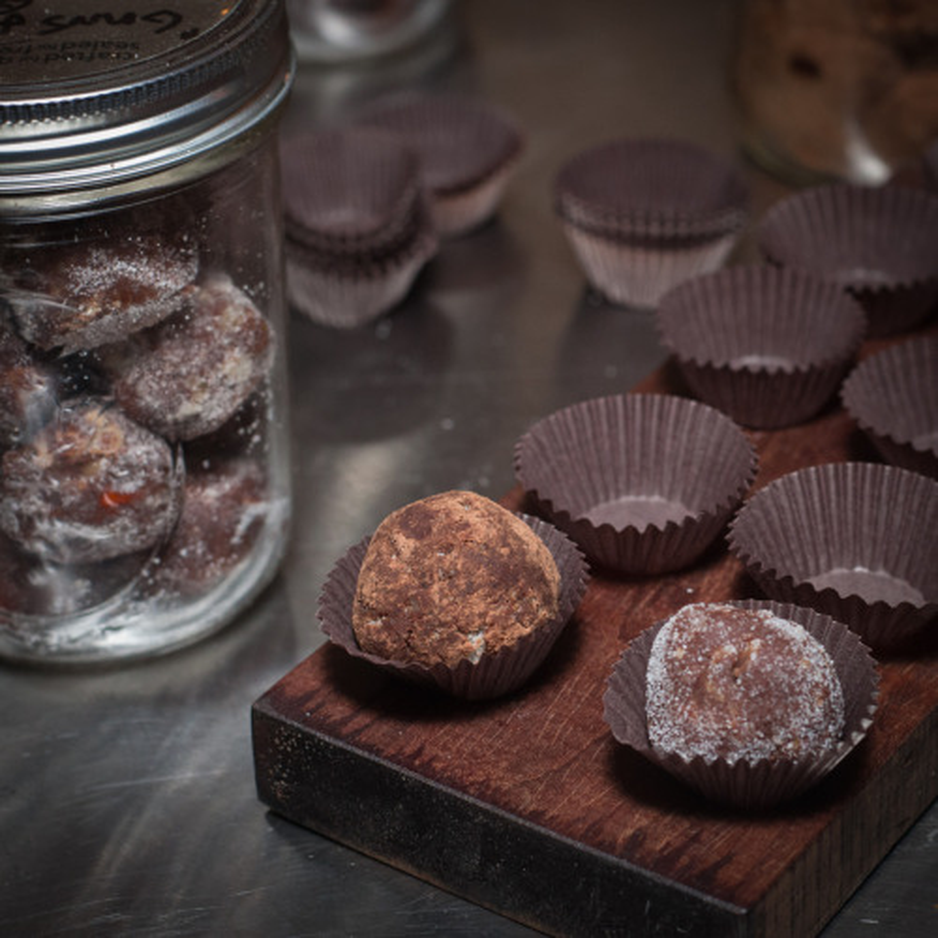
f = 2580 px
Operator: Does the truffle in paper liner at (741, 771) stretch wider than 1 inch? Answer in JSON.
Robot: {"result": true}
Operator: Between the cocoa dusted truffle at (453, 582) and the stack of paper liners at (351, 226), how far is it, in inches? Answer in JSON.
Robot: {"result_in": 7.0}
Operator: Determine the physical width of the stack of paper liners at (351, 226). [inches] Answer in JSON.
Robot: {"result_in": 1.7}
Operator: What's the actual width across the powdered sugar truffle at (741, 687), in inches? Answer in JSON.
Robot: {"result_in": 1.2}
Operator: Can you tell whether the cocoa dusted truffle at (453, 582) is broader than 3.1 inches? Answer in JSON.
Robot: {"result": false}
